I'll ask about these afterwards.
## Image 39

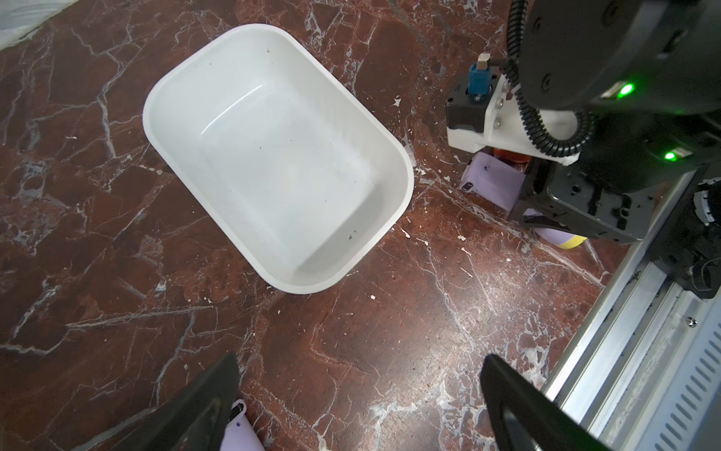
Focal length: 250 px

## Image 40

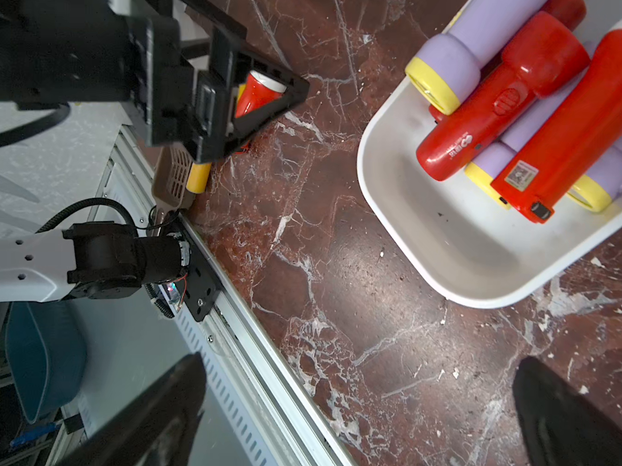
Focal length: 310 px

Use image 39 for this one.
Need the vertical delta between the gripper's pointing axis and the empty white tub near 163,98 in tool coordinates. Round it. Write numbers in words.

three inches up

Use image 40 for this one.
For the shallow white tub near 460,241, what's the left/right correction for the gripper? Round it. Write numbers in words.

four inches to the right

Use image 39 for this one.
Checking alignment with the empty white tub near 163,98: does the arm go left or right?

left

